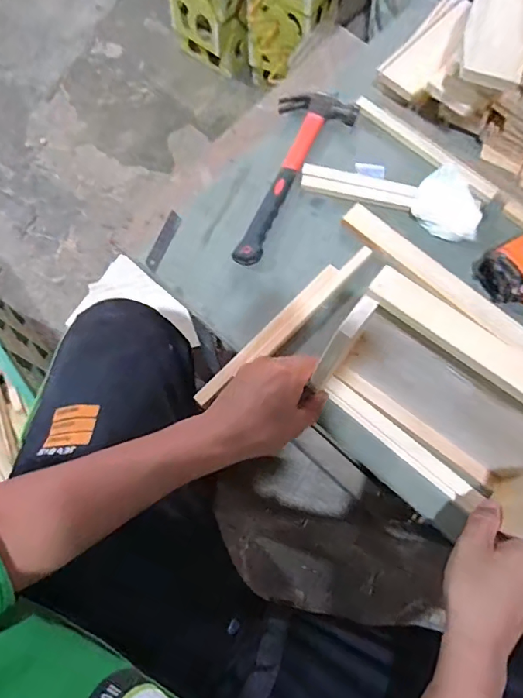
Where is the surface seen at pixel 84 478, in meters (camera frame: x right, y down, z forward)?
(-0.143, 0.105, 0.364)

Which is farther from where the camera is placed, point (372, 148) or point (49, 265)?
point (49, 265)

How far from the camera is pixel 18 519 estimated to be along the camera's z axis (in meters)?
0.339

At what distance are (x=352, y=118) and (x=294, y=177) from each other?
0.115 m

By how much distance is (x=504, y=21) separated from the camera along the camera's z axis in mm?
509

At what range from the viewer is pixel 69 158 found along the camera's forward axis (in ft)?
3.948

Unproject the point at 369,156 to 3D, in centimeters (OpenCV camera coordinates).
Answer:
(14.6, -26.0, 64.2)

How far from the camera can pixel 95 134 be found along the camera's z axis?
48.36 inches

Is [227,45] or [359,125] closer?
[359,125]

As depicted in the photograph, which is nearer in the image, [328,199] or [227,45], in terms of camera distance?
[328,199]

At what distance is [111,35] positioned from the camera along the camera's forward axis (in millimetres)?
1338

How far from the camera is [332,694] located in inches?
16.36

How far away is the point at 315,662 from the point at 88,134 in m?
1.276

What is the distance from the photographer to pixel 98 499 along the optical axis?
367mm

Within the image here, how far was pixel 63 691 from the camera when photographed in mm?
273

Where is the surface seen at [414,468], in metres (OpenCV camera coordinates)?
(0.168, 0.131, 0.500)

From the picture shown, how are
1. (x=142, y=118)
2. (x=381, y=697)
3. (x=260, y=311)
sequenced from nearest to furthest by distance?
(x=381, y=697) < (x=260, y=311) < (x=142, y=118)

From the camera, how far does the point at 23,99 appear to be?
4.108 ft

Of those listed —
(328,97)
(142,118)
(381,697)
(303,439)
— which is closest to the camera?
(381,697)

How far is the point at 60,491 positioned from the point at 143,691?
0.157m

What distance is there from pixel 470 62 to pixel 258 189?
26.3 cm

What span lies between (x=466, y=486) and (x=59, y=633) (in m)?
0.403

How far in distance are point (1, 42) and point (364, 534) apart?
5.126ft
